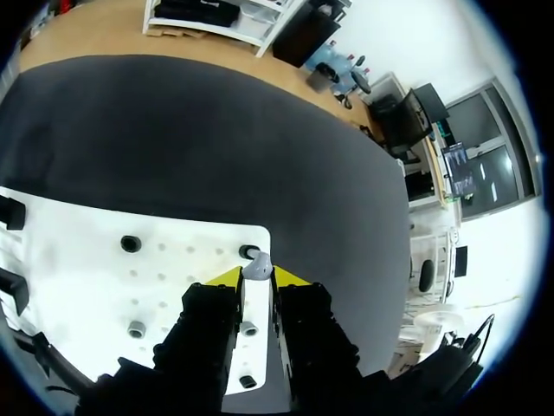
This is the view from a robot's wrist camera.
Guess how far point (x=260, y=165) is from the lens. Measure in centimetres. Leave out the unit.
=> 15.8
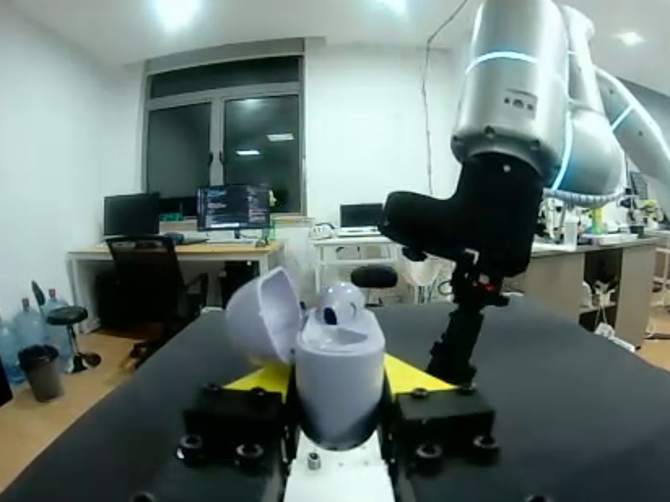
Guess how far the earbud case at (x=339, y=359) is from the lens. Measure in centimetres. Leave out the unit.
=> 8.8
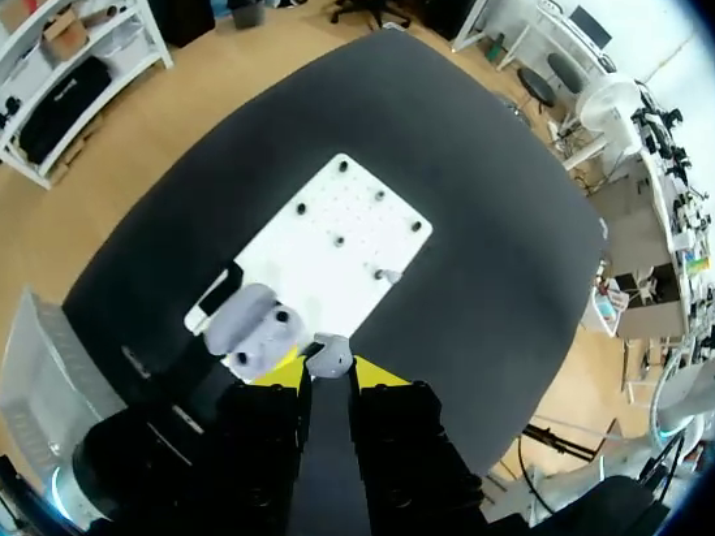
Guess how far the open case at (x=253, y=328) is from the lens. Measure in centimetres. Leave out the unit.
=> 14.0
